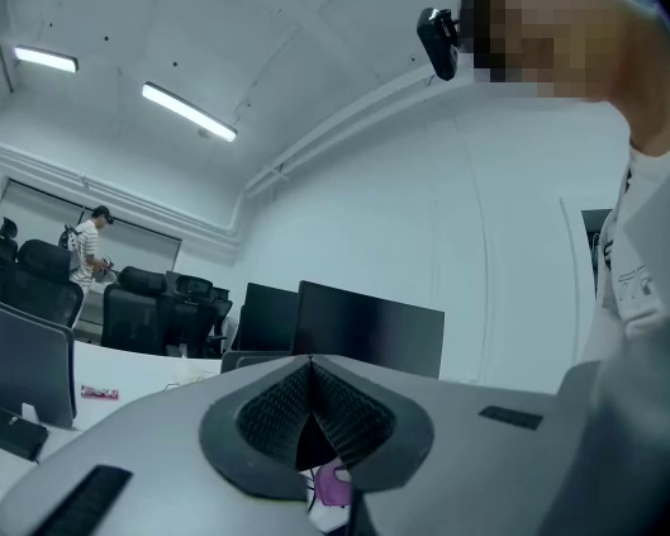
1. Could you work out the distance between pixel (x=446, y=193) and pixel (x=316, y=181)?
Options: 75 cm | 166 cm
166 cm
2. Camera distance of pixel (x=143, y=229)?
Options: 225 cm | 137 cm | 370 cm
225 cm
3. camera to pixel (x=166, y=162) distance pls
Options: 107 cm | 940 cm | 220 cm | 455 cm
220 cm
4. Find the real distance, not the image one, between pixel (x=260, y=268) and pixel (x=143, y=229).
Options: 220 cm | 103 cm
220 cm
5. Which sits further from the lens, pixel (x=260, y=268) or pixel (x=446, y=193)?
Options: pixel (x=260, y=268) | pixel (x=446, y=193)
pixel (x=260, y=268)
